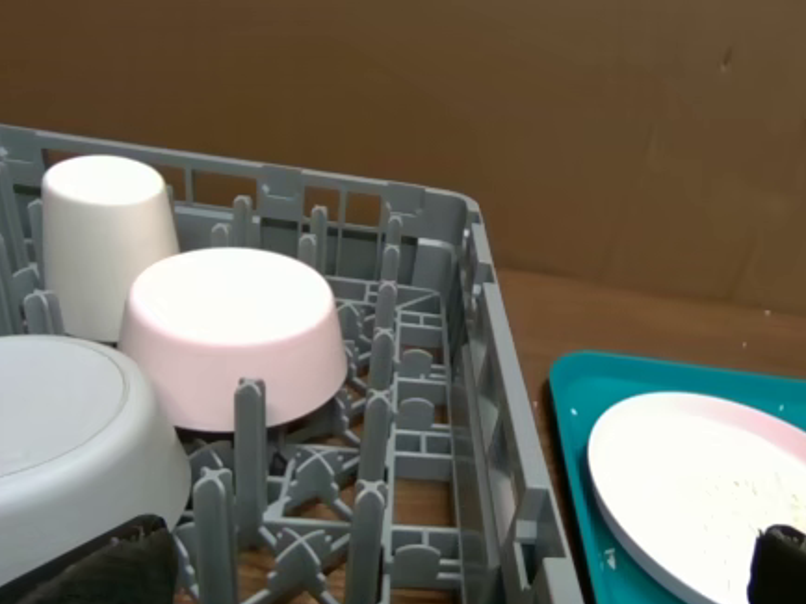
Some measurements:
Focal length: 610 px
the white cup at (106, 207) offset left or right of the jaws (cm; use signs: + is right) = -18
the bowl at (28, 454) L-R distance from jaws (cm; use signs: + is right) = -14
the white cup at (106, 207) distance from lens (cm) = 30
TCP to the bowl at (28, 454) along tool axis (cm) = 9
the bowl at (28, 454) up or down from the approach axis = down
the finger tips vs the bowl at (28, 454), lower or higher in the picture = lower
